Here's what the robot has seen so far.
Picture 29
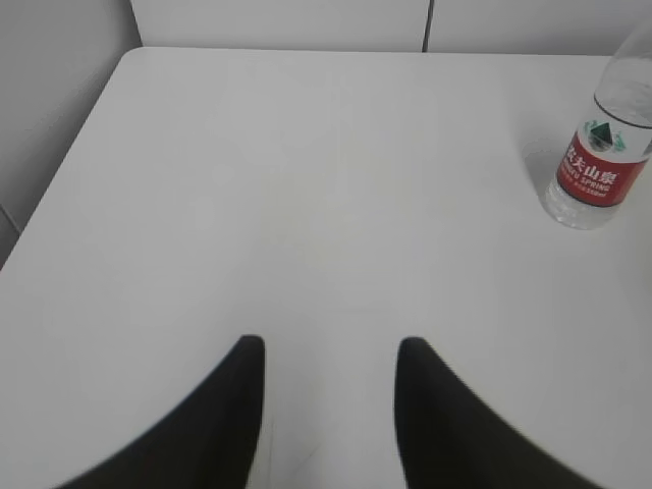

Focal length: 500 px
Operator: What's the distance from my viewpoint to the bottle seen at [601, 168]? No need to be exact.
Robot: Roughly 44 cm.
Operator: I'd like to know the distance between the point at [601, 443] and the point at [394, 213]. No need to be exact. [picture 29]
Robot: Roughly 26 cm.
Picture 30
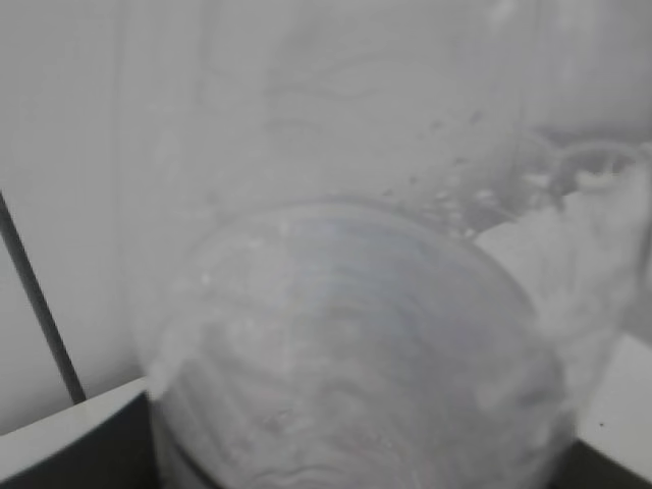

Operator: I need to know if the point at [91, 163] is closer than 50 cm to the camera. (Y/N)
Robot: Y.
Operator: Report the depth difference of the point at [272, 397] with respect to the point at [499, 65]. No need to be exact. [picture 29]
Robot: Roughly -33 cm.
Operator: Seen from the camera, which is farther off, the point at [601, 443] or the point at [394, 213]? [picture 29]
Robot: The point at [394, 213].
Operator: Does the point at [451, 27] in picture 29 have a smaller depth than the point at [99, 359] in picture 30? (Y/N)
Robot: N.
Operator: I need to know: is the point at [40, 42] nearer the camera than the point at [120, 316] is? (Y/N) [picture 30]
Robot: Y.
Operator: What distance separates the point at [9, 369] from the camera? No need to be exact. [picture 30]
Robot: Roughly 28 cm.
